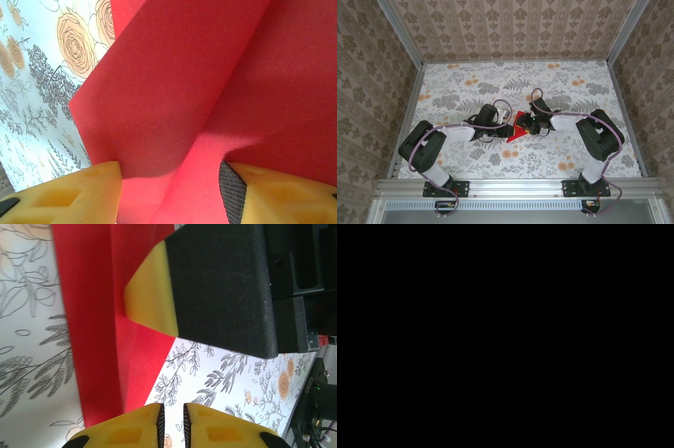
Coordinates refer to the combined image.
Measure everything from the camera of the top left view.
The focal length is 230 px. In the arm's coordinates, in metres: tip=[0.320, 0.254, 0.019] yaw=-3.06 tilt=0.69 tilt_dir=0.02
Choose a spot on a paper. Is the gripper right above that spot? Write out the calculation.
Paper: pixel (217, 47)
Going straight down, the gripper lands at: (178, 166)
Offset right in the image ~ 0.012 m
Offset up in the image ~ 0.051 m
Image right, in the arm's axes = (cos(yaw), sin(yaw)) = (cos(-3.06), sin(-3.06)) = (-0.997, -0.082)
Image up, in the arm's axes = (-sin(yaw), cos(yaw)) = (0.082, -0.997)
Move = offset right * image right + offset up * image up = 0.012 * (-0.997, -0.082) + 0.051 * (0.082, -0.997) = (-0.008, -0.052) m
Goal = tip + move = (0.320, 0.254) + (-0.008, -0.052) = (0.312, 0.202) m
Length of the move = sqrt((-0.008)**2 + (-0.052)**2) = 0.053 m
Lined up (within 0.02 m)? 0.053 >= 0.02, so no
